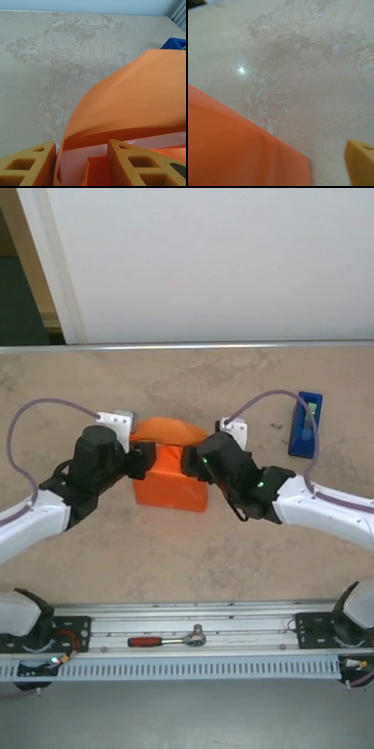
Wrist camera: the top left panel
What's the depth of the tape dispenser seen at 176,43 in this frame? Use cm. About 39.8 centimeters.
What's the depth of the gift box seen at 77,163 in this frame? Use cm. About 8.9 centimeters.
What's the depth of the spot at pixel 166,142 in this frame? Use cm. About 11.1 centimeters.
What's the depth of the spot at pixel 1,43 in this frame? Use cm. About 30.7 centimeters.
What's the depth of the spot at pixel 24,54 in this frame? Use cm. About 31.0 centimeters.
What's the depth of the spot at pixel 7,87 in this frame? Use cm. About 25.7 centimeters.
